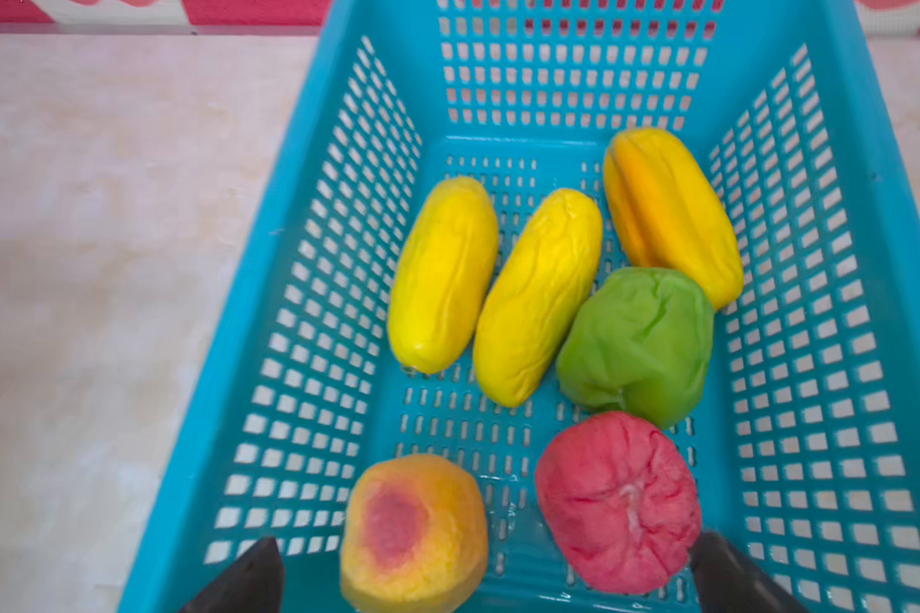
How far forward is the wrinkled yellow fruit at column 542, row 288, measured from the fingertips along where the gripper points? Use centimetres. 14.7cm or so.
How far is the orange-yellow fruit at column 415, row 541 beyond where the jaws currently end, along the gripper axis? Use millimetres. 44mm along the approach axis.
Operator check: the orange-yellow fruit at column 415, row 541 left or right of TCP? Should be left.
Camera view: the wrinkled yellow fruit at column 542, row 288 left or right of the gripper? Right!
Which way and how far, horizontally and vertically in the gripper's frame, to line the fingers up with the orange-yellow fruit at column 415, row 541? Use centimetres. Move 2.6cm to the left and 5.0cm down.
